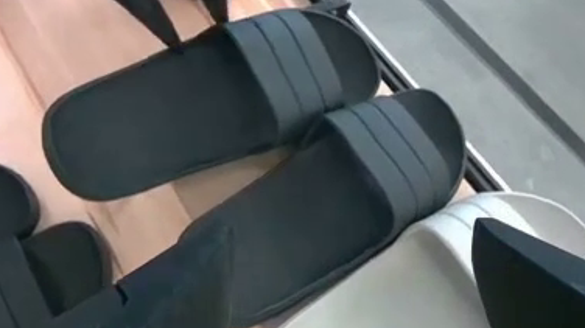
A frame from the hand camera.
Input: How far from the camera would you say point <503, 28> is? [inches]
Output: In camera coordinates, point <503, 28> has a depth of 78.5 inches.
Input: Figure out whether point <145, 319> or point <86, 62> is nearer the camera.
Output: Of point <86, 62> and point <145, 319>, the camera is closer to point <145, 319>.
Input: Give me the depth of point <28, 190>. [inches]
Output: Point <28, 190> is at a depth of 18.3 inches.
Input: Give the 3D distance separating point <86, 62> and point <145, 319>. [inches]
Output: Taking depth into account, point <86, 62> and point <145, 319> are 22.5 inches apart.
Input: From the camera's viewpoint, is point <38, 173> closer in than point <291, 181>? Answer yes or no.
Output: No
